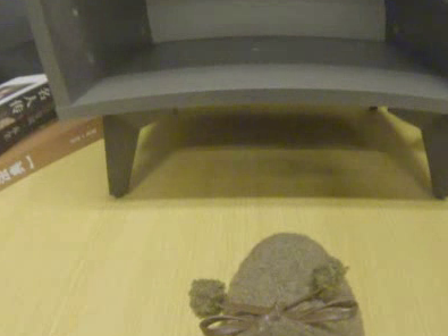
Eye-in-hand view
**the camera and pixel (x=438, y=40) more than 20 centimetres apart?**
Yep.

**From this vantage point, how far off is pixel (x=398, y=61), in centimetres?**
37.5

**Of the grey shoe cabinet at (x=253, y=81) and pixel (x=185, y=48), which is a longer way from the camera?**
pixel (x=185, y=48)

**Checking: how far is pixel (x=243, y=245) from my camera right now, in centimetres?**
29.6

